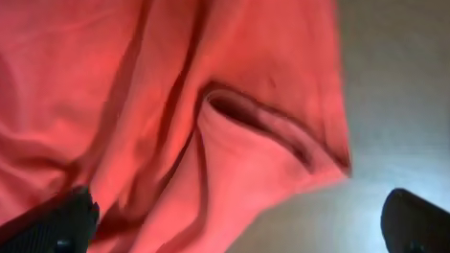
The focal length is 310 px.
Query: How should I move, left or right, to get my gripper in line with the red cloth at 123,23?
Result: I'd say left.
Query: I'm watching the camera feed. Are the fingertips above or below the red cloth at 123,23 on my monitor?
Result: The fingertips appear below the red cloth at 123,23 in the image.
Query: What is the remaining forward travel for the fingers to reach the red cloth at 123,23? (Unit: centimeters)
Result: Roughly 14 centimeters.
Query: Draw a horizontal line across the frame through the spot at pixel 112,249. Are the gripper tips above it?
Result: Yes.
